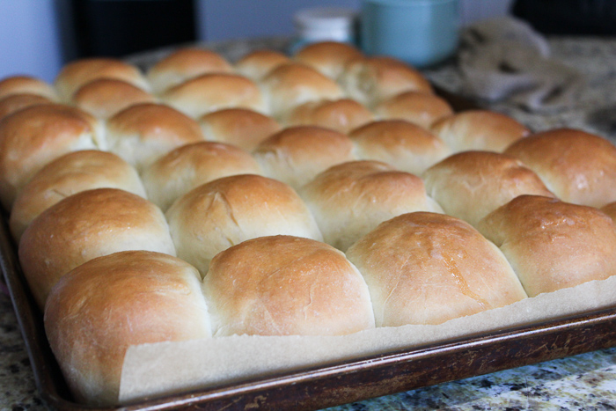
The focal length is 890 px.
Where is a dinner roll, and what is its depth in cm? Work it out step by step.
Location: (431, 270)
Edges: (348, 258), (519, 282)
Span in pixels = sqrt((519 - 348)^2 + (282 - 258)^2) = 173 px
True span: about 7.0 cm
Distance from the camera = focal length * true span / span in pixels = 890 * 7.0 / 173 = 36.0 cm
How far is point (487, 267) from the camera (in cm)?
36.5
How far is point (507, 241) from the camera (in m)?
0.384
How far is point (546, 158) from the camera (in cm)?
44.3
